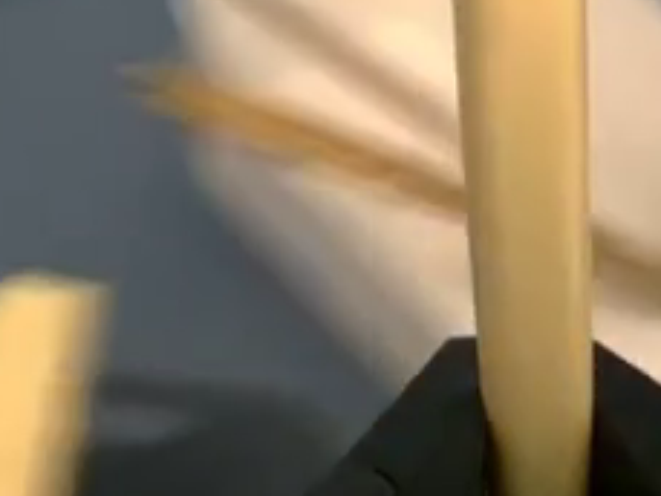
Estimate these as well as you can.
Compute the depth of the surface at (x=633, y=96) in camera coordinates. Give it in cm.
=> Approximately 32.8 centimeters
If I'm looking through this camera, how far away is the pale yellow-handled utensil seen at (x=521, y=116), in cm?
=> Approximately 7.6 centimeters
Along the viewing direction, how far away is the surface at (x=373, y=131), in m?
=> Approximately 0.291 meters
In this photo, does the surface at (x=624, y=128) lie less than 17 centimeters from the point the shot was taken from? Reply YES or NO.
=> NO
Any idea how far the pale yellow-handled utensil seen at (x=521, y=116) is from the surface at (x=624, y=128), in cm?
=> Approximately 28.0 centimeters
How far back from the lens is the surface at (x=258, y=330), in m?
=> Approximately 0.302 meters
